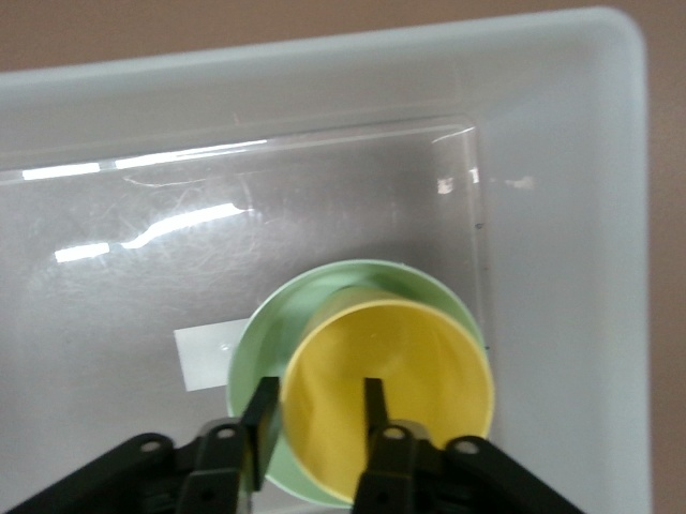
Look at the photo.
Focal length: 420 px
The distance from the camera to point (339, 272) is 0.186 m.
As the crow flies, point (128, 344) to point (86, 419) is 0.049 m.
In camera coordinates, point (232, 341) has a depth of 0.226 m.
